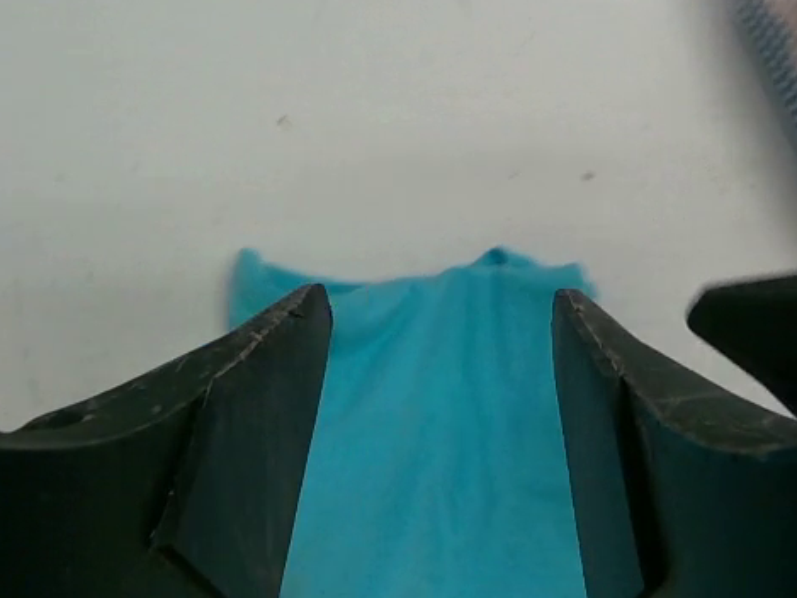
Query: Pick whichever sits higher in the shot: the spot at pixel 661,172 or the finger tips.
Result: The spot at pixel 661,172.
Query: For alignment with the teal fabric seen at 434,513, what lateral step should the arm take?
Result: Left by 0.8 cm.
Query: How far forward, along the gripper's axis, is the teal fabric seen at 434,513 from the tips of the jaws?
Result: 1.6 cm.
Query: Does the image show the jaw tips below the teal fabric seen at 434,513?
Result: No.
